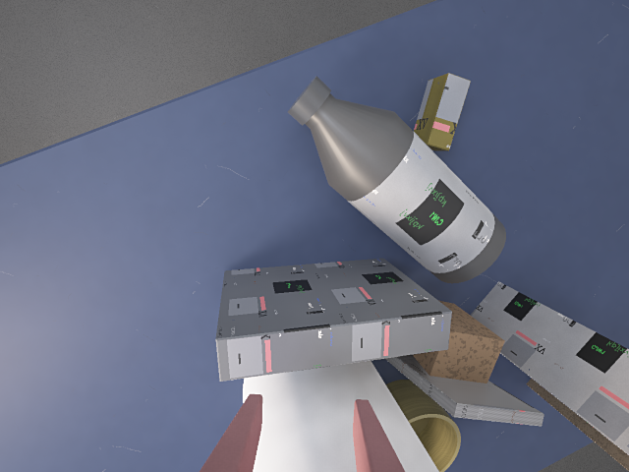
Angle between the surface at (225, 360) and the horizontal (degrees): 0 deg
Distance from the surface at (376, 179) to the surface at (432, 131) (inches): 2.9 inches
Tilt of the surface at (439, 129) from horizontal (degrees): 1 deg
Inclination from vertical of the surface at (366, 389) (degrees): 0 deg
